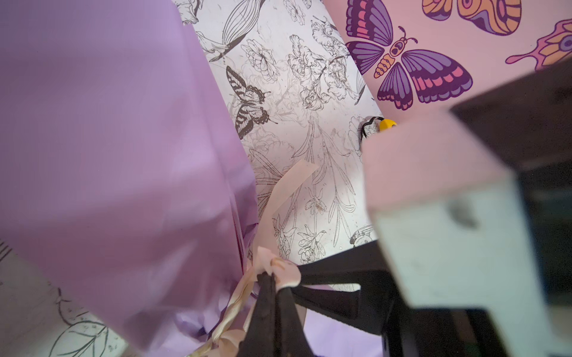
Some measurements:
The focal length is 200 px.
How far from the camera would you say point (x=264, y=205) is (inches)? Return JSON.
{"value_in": 8.8}
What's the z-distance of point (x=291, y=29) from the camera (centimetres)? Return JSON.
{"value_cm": 35.8}
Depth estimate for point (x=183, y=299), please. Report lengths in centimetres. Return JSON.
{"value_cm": 11.7}
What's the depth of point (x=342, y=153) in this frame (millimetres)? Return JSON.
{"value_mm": 341}
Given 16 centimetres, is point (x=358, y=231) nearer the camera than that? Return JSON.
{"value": false}
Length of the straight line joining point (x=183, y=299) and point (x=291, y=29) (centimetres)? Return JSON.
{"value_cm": 40.1}
